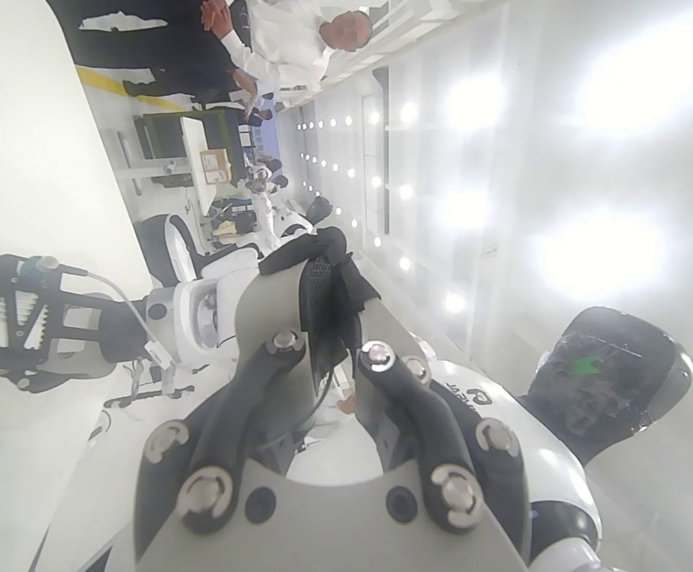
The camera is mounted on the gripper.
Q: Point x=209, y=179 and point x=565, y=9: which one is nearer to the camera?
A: Point x=209, y=179 sits closer.
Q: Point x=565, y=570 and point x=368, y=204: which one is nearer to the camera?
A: Point x=565, y=570 sits closer.
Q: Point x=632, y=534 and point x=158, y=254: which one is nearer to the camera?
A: Point x=158, y=254 sits closer.
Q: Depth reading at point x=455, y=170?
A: 4.90 m from the camera.
